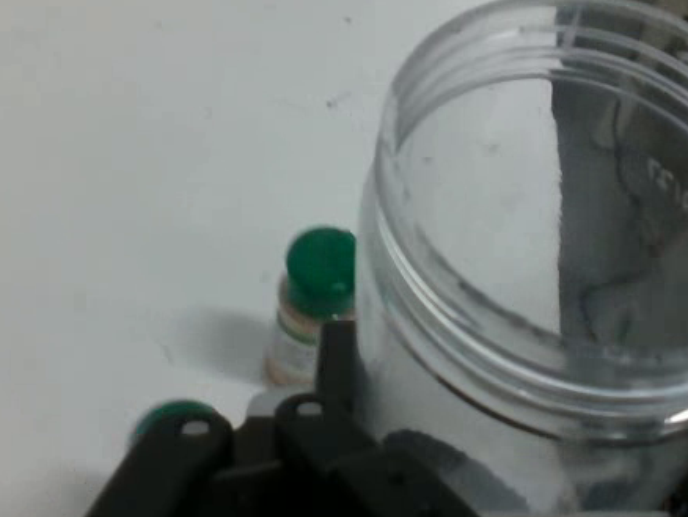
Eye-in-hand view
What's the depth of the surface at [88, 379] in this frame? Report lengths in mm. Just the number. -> 466
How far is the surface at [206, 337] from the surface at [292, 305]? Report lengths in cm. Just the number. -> 9.3
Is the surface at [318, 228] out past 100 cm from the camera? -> No.
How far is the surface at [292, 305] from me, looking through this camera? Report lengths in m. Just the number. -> 0.414
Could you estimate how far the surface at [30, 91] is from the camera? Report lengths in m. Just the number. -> 0.572
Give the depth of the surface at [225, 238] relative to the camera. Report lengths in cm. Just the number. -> 53.0
